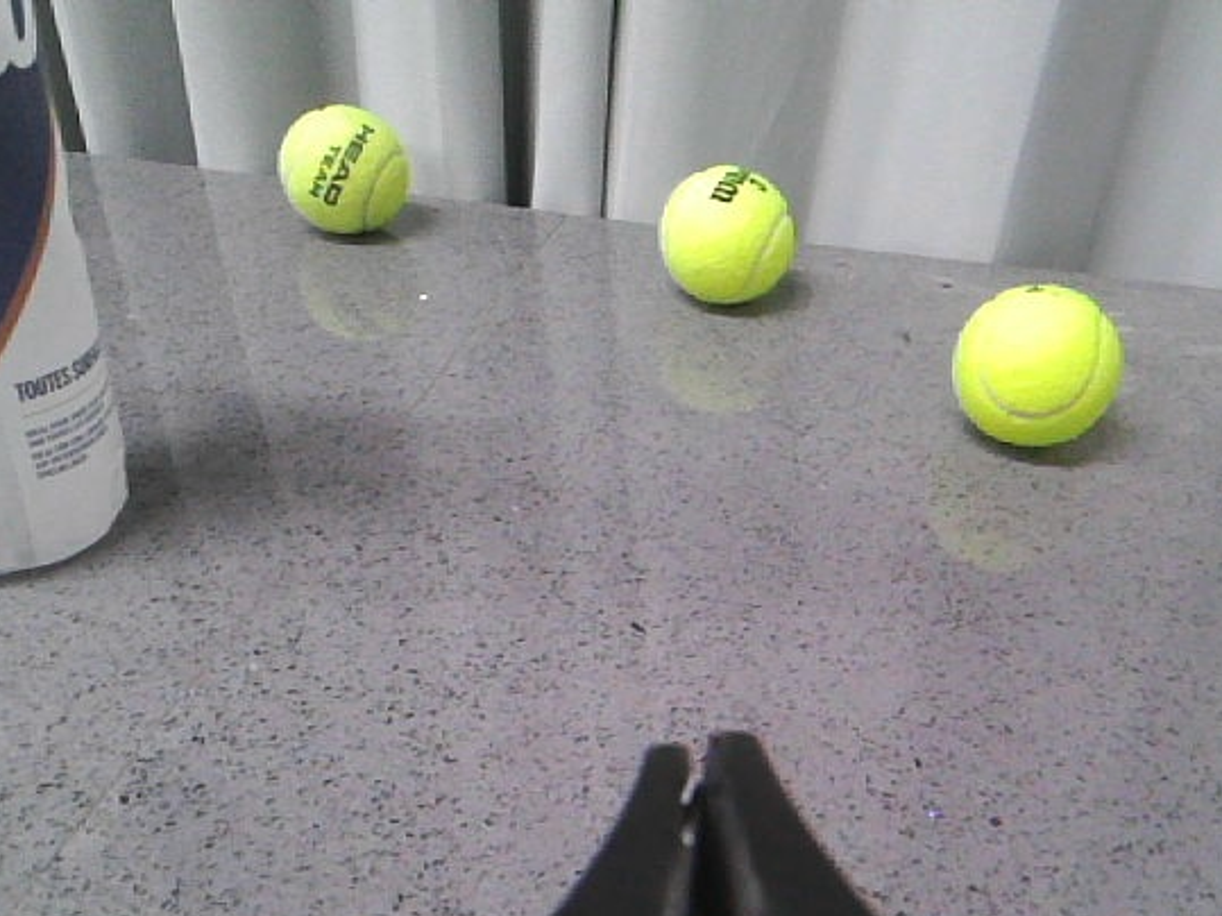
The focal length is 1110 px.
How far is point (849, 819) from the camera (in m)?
0.307
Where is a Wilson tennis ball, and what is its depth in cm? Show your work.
Pixel: (1037, 352)
Edge pixels: (953, 365), (1121, 365)
Apparent span = 1121 − 953 = 168 px
Real span ≈ 6.5 cm
Distance = focal length × real span ÷ apparent span = 1110 × 6.5 ÷ 168 = 42.9 cm
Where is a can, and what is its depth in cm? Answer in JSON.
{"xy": [55, 481], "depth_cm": 35.8}
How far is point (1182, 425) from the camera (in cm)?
50.7
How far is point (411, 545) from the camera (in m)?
0.396
